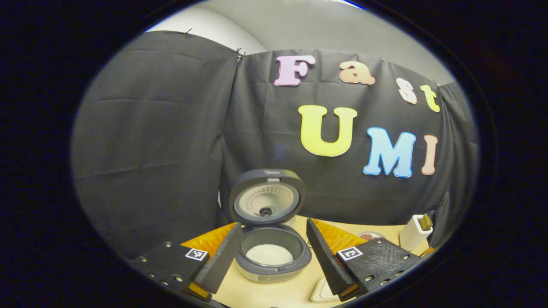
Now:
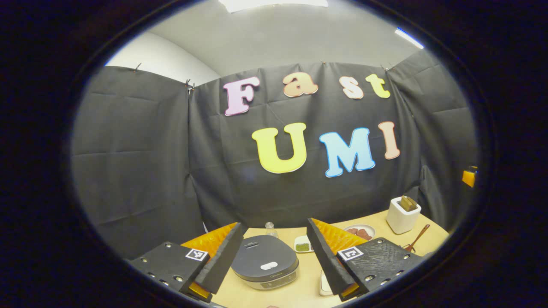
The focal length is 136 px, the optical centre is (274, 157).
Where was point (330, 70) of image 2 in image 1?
[387, 68]
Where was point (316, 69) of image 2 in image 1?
[374, 64]
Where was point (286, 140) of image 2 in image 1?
[334, 122]
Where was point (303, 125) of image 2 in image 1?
[354, 113]
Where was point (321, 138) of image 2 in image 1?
[369, 131]
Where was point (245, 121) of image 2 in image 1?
[293, 94]
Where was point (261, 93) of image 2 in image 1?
[316, 72]
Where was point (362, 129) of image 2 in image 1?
[410, 135]
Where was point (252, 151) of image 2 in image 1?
[295, 125]
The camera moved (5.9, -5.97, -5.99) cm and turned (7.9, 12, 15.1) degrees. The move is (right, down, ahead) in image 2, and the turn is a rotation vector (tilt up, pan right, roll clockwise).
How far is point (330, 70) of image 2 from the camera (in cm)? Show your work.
Match in image 1: (387, 68)
Lens distortion: too large to triangulate
Estimated depth ~ 79.1 cm
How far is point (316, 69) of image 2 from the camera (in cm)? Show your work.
Match in image 1: (374, 64)
Lens distortion: too large to triangulate
Estimated depth ~ 79.9 cm
